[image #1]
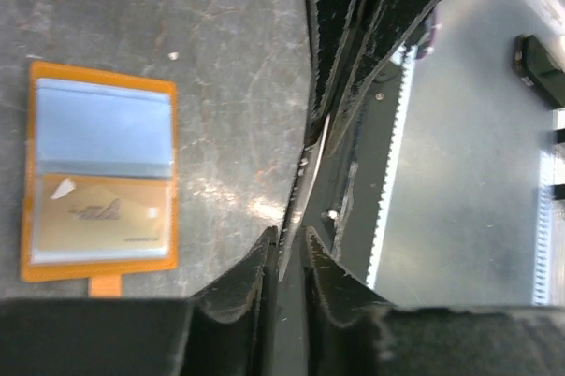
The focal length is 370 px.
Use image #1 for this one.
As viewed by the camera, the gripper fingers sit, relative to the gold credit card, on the right.
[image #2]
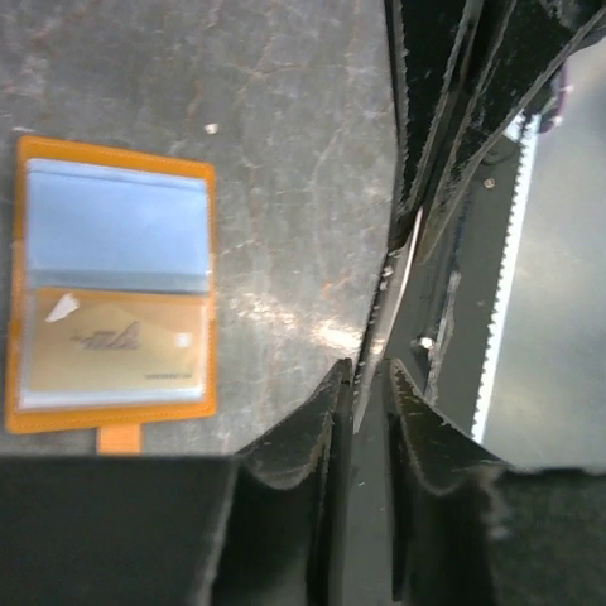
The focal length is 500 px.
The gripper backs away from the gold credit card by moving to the right.
